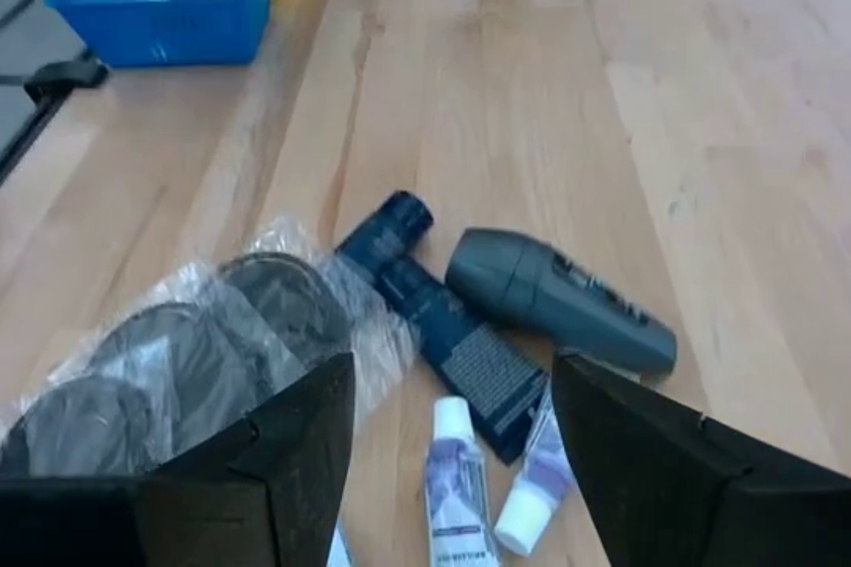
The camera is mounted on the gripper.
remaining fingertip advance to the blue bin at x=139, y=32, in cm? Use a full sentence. Measured along the approach axis, the fingertips are short of the blue bin at x=139, y=32 by 33.2 centimetres.
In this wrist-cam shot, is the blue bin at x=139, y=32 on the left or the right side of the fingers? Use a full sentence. Horizontally, the blue bin at x=139, y=32 is offset from the gripper to the left.
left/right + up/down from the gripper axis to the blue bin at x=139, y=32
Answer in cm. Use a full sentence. The sideways and vertical offset from the gripper's axis to the blue bin at x=139, y=32 is 21.2 centimetres left and 10.2 centimetres up.
